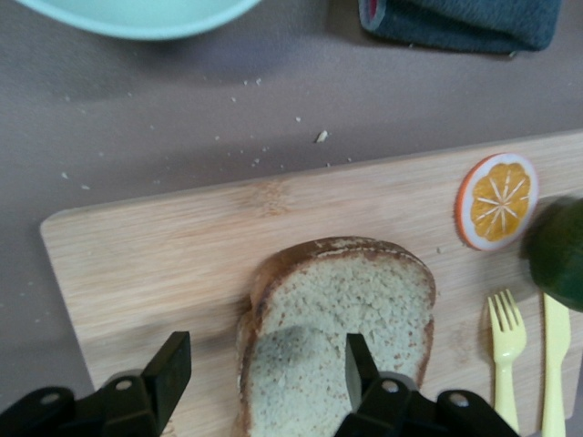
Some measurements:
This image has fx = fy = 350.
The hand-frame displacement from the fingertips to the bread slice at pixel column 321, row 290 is 2.4 centimeters right, 2.5 centimeters up and 1.0 centimeters forward.
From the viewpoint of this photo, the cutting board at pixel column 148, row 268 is 16.1 centimeters away.
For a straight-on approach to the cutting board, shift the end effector 5.6 centimeters left and 3.8 centimeters up.
